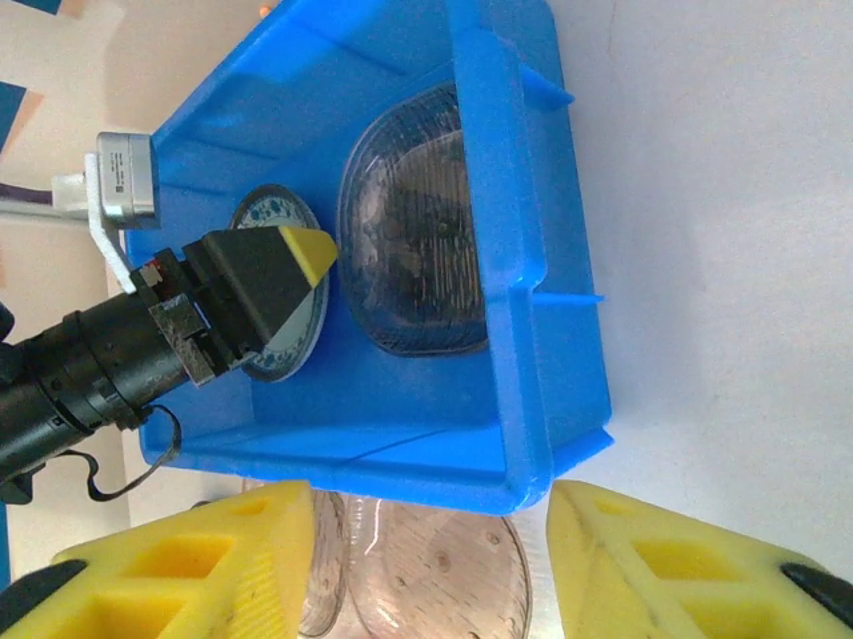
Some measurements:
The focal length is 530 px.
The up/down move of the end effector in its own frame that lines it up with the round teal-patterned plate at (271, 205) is 3.0 centimetres down.
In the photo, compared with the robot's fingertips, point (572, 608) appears lower.
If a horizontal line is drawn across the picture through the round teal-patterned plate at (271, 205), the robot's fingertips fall below it.
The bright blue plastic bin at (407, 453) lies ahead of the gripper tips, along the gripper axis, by 12.5 centimetres.
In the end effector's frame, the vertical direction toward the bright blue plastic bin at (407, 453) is down.
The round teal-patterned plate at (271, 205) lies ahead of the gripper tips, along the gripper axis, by 33.0 centimetres.
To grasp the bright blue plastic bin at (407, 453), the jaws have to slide left.
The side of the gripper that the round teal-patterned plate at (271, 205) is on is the left.
